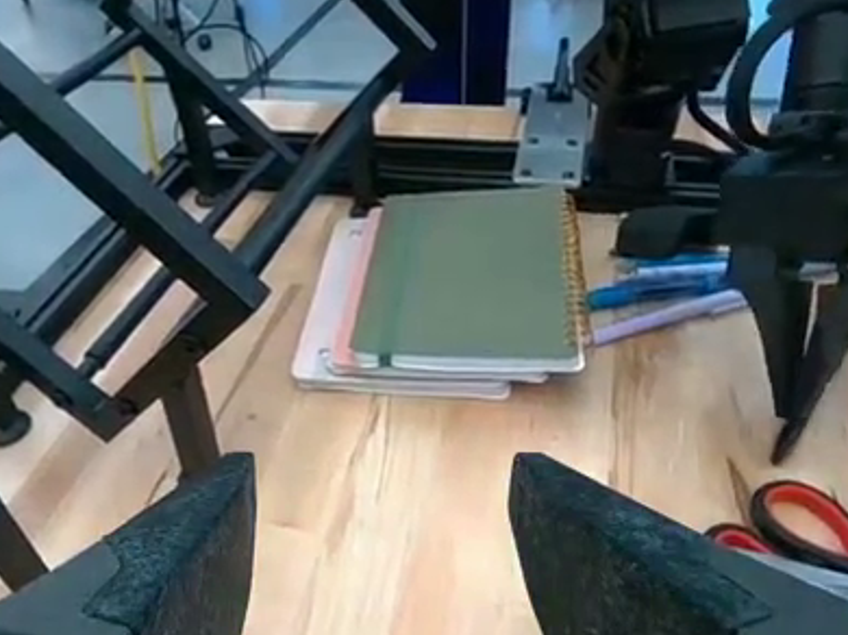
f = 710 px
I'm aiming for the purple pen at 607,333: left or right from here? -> Right.
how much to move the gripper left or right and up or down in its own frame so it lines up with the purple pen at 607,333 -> Right by 16.2cm and down by 7.5cm.
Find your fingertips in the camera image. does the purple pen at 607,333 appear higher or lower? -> Higher.
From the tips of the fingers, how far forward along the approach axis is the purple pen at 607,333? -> About 31.6cm.
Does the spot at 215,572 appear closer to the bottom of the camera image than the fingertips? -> Yes.
